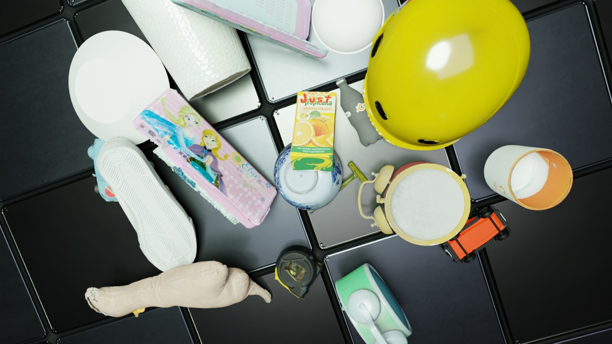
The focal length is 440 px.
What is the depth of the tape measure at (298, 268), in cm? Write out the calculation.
Edges: (309, 249), (284, 287)
Real size across the view: about 7.2 cm
Apparent size = sqrt((309 - 284)^2 + (287 - 249)^2) = 45 px
Distance from the camera = focal length * real size / apparent size = 440 * 7.2 / 45 = 70.4 cm
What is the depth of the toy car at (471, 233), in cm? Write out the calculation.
Edges: (446, 253), (503, 215)
Real size across the view: about 10.4 cm
Apparent size = sqrt((503 - 446)^2 + (253 - 215)^2) = 69 px
Distance from the camera = focal length * real size / apparent size = 440 * 10.4 / 69 = 66.3 cm
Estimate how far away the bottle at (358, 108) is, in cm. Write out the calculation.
Edges: (340, 78), (371, 143)
Real size across the view: about 11.1 cm
Apparent size = sqrt((371 - 340)^2 + (143 - 78)^2) = 72 px
Distance from the camera = focal length * real size / apparent size = 440 * 11.1 / 72 = 67.8 cm
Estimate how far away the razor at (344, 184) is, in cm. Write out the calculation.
Edges: (308, 212), (366, 177)
Real size across the view: about 10.7 cm
Apparent size = sqrt((366 - 308)^2 + (212 - 177)^2) = 68 px
Distance from the camera = focal length * real size / apparent size = 440 * 10.7 / 68 = 69.2 cm
